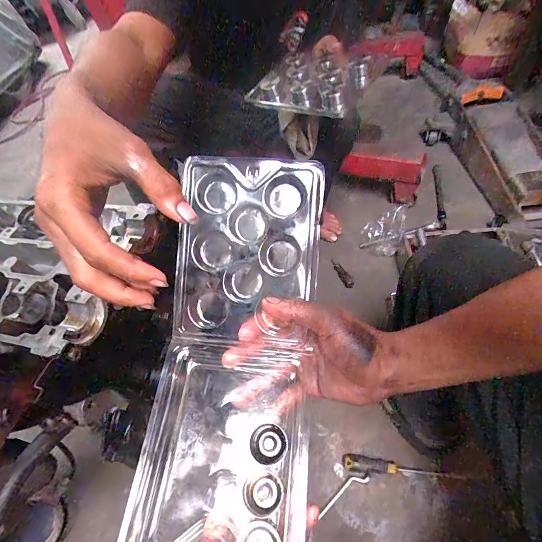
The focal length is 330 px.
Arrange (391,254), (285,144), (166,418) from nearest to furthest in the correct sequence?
(166,418) → (285,144) → (391,254)

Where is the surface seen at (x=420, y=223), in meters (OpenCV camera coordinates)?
(0.459, -0.146, 1.023)

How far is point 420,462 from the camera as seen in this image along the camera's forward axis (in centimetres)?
66.5

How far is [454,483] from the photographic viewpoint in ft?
2.107

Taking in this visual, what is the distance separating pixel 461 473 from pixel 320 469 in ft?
0.891

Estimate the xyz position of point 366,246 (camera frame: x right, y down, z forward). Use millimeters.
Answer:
(287, -75, 997)

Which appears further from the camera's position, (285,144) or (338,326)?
(285,144)

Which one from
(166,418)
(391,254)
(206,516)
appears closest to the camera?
(206,516)

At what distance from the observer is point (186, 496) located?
271mm

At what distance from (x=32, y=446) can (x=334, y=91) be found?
504mm

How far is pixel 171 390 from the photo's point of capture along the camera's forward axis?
12.30 inches

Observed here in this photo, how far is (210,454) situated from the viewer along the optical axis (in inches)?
11.40

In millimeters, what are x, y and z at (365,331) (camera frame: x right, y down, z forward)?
(77, 49, 273)

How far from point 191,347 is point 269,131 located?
1.412 ft

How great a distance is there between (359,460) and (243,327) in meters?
0.532

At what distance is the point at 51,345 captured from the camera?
11.45 inches

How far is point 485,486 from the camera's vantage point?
62.5 cm

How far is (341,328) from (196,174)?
192 millimetres

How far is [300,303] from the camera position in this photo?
286 mm

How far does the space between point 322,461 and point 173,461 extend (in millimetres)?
512

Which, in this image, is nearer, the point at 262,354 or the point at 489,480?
the point at 262,354

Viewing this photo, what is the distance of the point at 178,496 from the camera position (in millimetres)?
271

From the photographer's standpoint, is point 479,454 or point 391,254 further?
point 391,254
